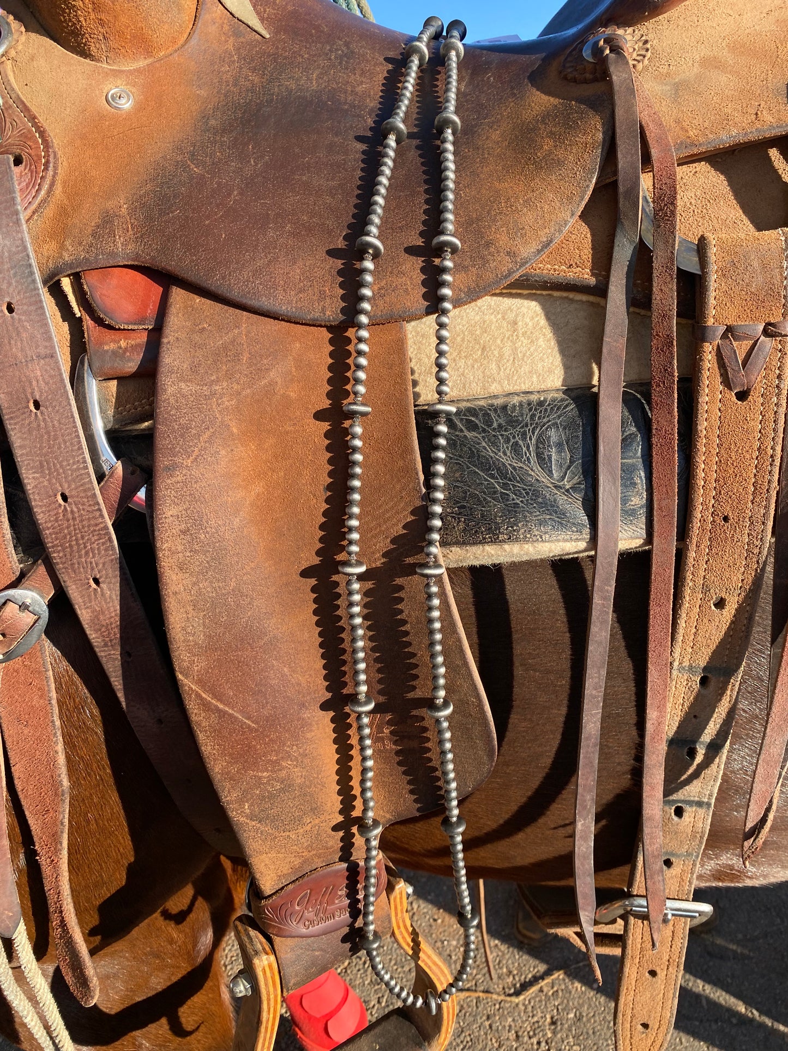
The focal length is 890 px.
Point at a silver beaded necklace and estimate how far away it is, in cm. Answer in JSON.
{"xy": [435, 503], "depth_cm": 52.7}
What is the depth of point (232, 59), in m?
0.617
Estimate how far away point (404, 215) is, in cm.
55.2
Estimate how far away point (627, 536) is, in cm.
55.4
